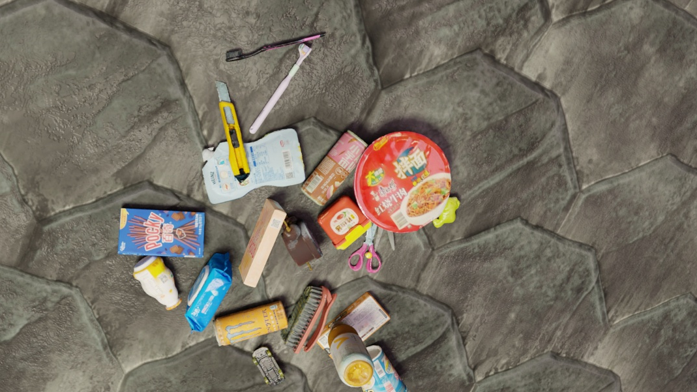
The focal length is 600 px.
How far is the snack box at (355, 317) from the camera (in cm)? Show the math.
Edges: (325, 350), (380, 304)
Actual span ≈ 15.3 cm
Span in pixels = √((380 - 325)² + (350 - 304)²) = 72 px
Distance = focal length · actual span / span in pixels = 600 · 15.3 / 72 = 127.5 cm
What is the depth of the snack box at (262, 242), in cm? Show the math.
Edges: (278, 202), (244, 284)
Actual span ≈ 17.0 cm
Span in pixels = √((278 - 244)² + (284 - 202)²) = 89 px
Distance = focal length · actual span / span in pixels = 600 · 17.0 / 89 = 114.6 cm
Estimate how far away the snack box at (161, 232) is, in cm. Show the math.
Edges: (118, 231), (204, 235)
Actual span ≈ 16.1 cm
Span in pixels = √((204 - 118)² + (235 - 231)²) = 86 px
Distance = focal length · actual span / span in pixels = 600 · 16.1 / 86 = 112.3 cm
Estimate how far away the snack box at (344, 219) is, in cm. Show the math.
Edges: (327, 235), (359, 209)
Actual span ≈ 8.2 cm
Span in pixels = √((359 - 327)² + (235 - 209)²) = 41 px
Distance = focal length · actual span / span in pixels = 600 · 8.2 / 41 = 120.0 cm
